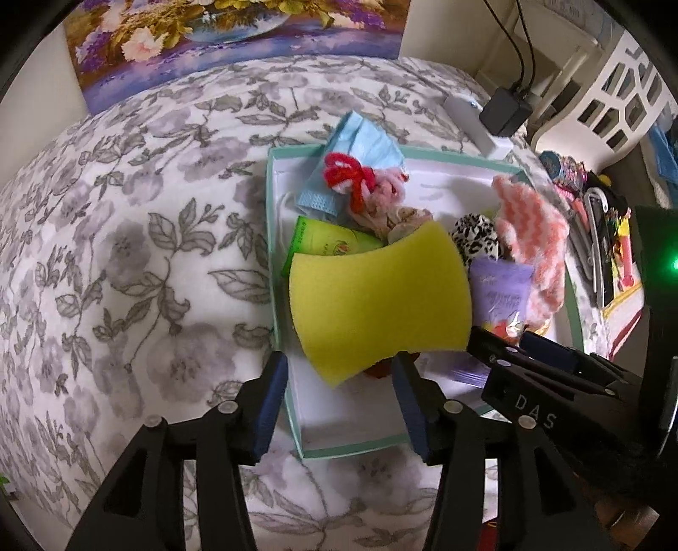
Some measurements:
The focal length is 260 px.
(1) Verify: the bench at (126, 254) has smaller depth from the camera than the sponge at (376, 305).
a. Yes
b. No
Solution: b. No
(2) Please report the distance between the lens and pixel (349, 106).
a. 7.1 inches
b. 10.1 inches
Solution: b. 10.1 inches
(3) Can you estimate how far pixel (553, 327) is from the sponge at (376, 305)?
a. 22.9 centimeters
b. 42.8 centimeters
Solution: a. 22.9 centimeters
